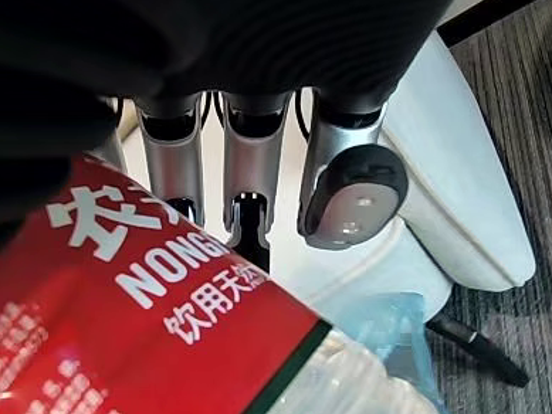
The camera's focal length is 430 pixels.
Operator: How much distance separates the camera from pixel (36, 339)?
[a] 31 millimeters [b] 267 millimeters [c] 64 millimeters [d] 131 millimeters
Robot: [c] 64 millimeters
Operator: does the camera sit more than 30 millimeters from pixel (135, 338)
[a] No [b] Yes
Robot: [b] Yes
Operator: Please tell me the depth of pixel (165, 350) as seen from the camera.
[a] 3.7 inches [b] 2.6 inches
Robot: [b] 2.6 inches
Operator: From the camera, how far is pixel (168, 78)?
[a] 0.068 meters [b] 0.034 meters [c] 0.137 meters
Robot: [a] 0.068 meters
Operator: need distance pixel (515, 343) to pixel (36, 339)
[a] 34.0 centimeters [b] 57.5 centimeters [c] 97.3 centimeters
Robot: [b] 57.5 centimeters
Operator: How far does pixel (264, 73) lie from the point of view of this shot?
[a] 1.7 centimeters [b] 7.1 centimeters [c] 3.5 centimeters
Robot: [b] 7.1 centimeters
